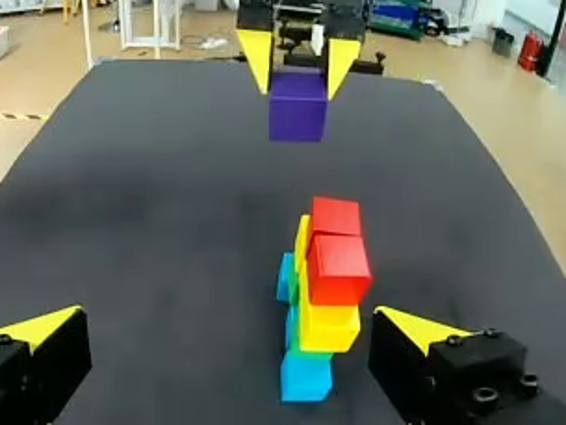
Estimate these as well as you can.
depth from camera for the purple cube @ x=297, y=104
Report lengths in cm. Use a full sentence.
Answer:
The depth of the purple cube @ x=297, y=104 is 20.4 cm.
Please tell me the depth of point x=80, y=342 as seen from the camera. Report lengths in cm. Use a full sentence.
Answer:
Point x=80, y=342 sits 9.4 cm from the camera.
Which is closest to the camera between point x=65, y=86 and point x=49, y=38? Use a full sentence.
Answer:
When point x=65, y=86 and point x=49, y=38 are compared by distance to the camera, the closer is point x=65, y=86.
